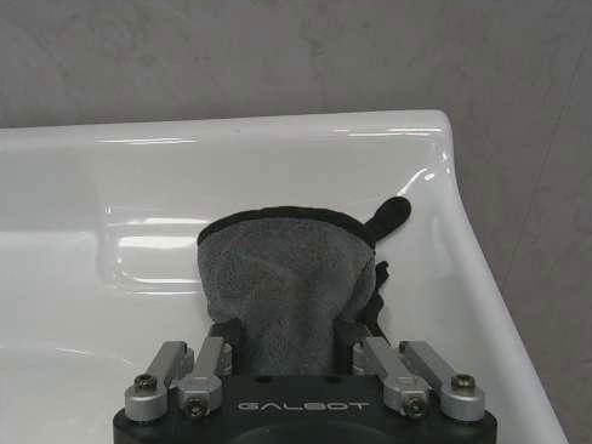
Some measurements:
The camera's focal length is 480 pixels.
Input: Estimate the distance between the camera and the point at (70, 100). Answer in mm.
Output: 298 millimetres
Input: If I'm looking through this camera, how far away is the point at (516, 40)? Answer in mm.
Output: 288 millimetres
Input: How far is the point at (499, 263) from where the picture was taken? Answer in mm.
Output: 402 millimetres
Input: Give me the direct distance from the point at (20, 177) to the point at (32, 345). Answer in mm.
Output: 112 millimetres
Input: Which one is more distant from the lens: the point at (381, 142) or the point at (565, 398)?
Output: the point at (565, 398)
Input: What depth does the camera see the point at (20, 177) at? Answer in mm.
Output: 297 millimetres
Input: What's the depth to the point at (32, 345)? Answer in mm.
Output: 256 millimetres
